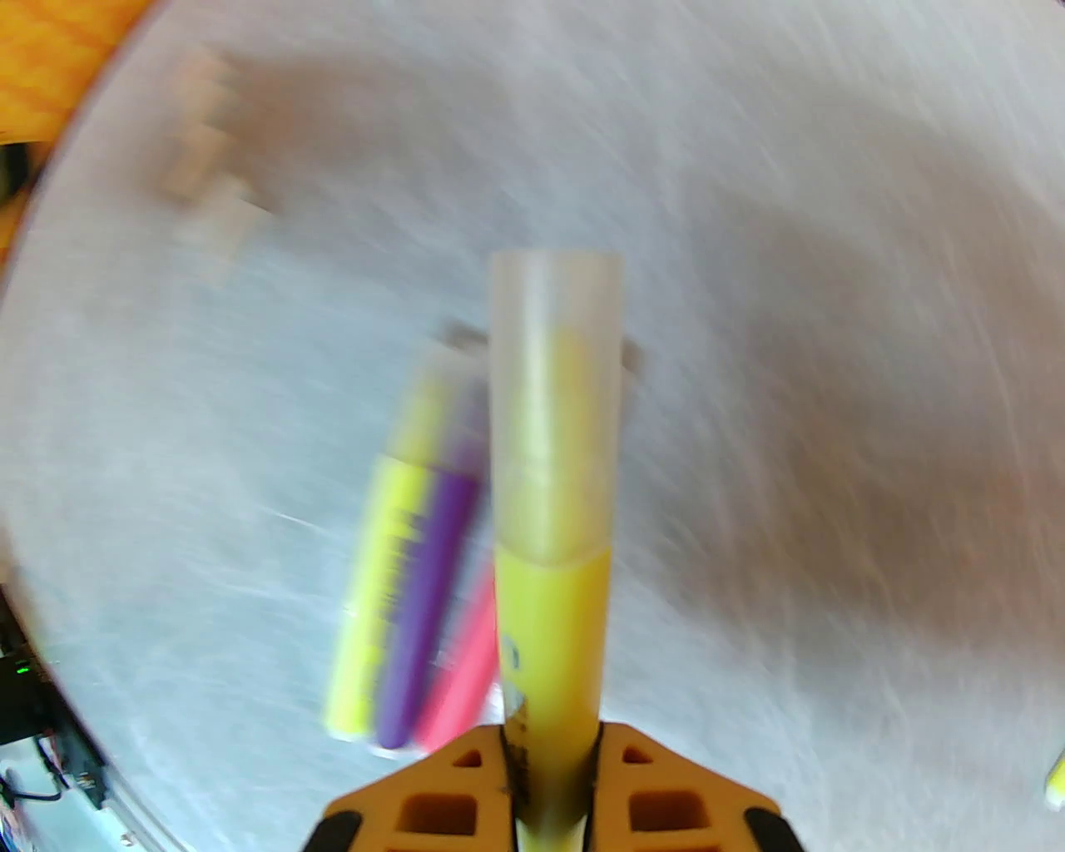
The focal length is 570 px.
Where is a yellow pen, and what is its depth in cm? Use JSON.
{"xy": [556, 303], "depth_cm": 5.6}
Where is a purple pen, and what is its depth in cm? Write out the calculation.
Location: (456, 483)
Edges: (413, 548), (457, 561)
Size in the image = sqrt((457 - 413)^2 + (561 - 548)^2) = 46 px
True size ≈ 1.3 cm
Depth = focal length * true size / size in the image = 570 * 1.3 / 46 = 16.1 cm
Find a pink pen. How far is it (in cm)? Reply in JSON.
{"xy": [453, 708], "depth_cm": 15.0}
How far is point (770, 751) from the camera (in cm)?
14.0
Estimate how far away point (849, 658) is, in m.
0.136
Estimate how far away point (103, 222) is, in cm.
22.5
